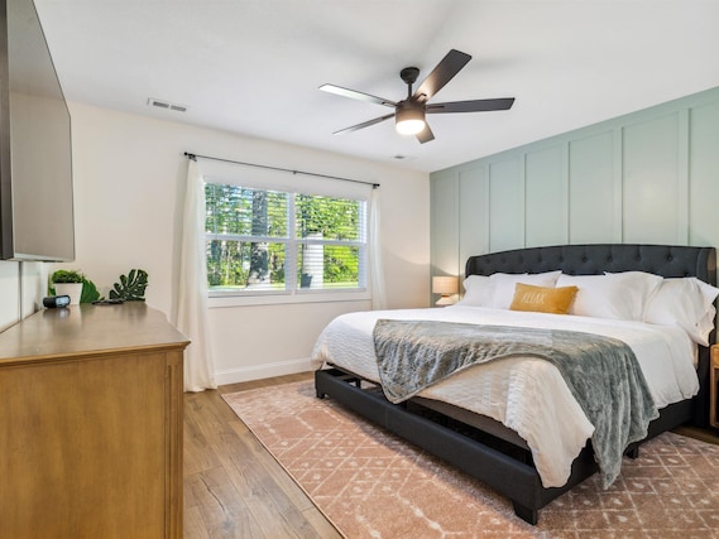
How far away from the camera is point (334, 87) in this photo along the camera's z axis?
7.25 ft

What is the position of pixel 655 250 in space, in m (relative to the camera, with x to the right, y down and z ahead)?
(2.45, -0.16, 3.16)

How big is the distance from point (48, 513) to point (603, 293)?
3.56 m

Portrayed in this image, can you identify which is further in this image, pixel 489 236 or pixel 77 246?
pixel 489 236

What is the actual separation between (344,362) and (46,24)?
2825 millimetres

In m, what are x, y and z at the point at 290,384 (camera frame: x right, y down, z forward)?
(-0.70, 1.15, 3.68)

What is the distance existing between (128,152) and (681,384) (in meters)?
4.58

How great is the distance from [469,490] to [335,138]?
130 inches

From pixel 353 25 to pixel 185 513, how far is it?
2653 mm

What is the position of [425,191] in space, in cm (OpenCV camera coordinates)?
(93, -112, 532)

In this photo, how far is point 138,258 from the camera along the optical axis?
10.8 ft

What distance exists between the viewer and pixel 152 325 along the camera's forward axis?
1.42m

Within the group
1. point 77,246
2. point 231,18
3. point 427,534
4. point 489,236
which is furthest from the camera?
point 489,236

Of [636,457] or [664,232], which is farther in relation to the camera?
[664,232]

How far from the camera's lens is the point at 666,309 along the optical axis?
2.76 metres

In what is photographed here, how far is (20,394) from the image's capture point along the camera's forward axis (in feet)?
2.82

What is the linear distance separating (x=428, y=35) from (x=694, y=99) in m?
2.36

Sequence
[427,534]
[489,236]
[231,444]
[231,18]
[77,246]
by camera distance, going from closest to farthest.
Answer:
1. [427,534]
2. [231,18]
3. [231,444]
4. [77,246]
5. [489,236]

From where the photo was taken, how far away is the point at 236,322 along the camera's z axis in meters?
3.78

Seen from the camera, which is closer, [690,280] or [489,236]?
[690,280]

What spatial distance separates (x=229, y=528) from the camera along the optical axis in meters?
1.62

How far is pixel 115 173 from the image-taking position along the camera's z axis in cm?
321

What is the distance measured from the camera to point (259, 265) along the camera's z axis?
13.1 ft
